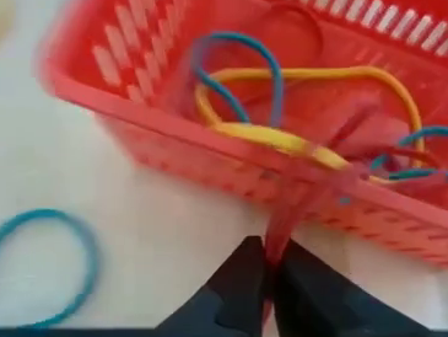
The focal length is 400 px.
The camera is separated from point (50, 147) by 13.7 cm.
When point (113, 304) and point (252, 35) are compared by distance to the camera, the closer is point (113, 304).
Along the camera's viewing axis, point (149, 164) is 13.6 cm out.
Depth-wise, of point (151, 180) and point (384, 67), the nearer is point (151, 180).
A straight line from point (113, 304) to point (384, 67) would be 14.1 cm long.
Point (151, 180) lies at a distance from point (50, 147) of about 3.6 cm.
Measured from the camera, point (20, 64) is 14.7 cm away.
